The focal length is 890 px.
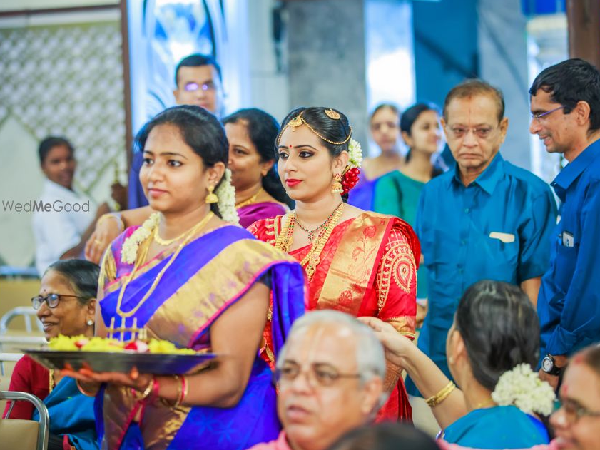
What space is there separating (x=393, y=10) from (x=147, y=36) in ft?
7.27

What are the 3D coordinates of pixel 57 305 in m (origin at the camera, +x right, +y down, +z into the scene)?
(-0.85, 0.28, 3.13)

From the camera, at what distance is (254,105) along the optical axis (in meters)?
6.45

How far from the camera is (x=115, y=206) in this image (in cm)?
563

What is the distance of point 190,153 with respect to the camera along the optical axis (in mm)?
2276

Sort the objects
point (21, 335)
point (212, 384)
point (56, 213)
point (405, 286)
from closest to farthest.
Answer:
point (212, 384) → point (405, 286) → point (21, 335) → point (56, 213)

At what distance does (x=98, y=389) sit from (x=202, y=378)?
0.40 meters

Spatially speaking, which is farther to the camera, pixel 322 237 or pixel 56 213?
pixel 56 213

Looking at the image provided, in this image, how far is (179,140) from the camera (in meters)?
2.27

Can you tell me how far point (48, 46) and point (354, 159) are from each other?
4.21 m

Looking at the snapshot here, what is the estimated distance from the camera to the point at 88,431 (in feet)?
9.87

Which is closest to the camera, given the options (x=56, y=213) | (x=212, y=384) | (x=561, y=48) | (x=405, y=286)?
(x=212, y=384)

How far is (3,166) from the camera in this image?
6574 mm

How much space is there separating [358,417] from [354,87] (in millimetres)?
4449

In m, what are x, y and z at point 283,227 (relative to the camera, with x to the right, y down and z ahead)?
(-0.05, 0.01, 2.96)

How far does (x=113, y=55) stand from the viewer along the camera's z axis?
21.3 feet

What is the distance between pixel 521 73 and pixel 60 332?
532 cm

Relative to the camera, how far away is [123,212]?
11.9 feet

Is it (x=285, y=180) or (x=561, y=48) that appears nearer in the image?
(x=285, y=180)

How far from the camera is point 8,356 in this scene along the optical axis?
10.5 feet

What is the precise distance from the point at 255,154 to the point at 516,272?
1102 millimetres

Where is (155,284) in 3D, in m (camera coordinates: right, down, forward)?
(-0.37, 0.15, 2.28)
